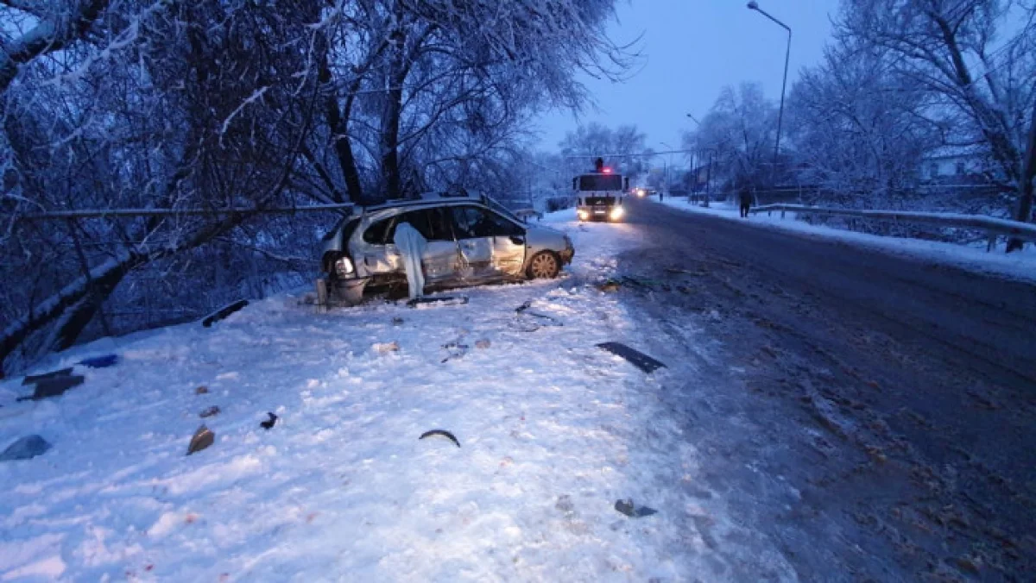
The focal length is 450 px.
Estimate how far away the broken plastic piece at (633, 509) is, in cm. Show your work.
Opposite edges: (616, 500), (653, 514)
Actual size ≈ 21.9 cm
Size in the image = √((653 - 616)² + (514 - 500)²) = 40 px
Depth = focal length · actual size / size in the image = 450 · 21.9 / 40 = 246.4 cm
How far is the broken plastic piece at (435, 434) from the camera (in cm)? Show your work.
Opposite edges: (419, 436), (460, 444)
Actual size ≈ 30.1 cm
Size in the image = √((460 - 419)² + (444 - 436)²) = 42 px
Depth = focal length · actual size / size in the image = 450 · 30.1 / 42 = 322.5 cm
